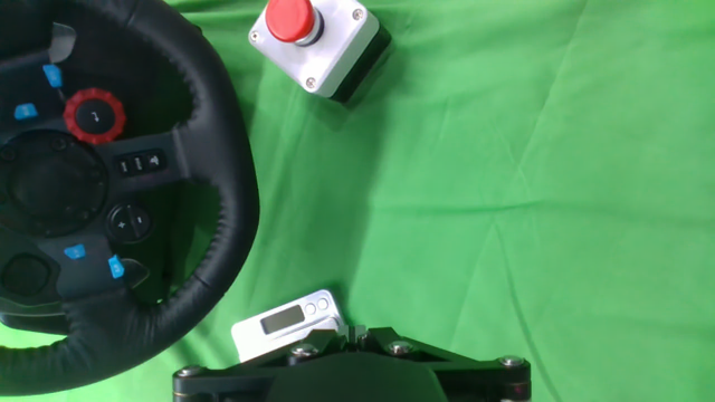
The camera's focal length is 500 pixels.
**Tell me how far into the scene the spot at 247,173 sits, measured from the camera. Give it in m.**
0.366 m

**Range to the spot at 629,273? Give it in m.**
0.370 m

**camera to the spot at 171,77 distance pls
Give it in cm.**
41.7 cm

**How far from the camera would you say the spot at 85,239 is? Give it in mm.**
341 mm

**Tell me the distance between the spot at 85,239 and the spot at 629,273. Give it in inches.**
15.1 in

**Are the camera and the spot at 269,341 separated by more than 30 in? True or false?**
false

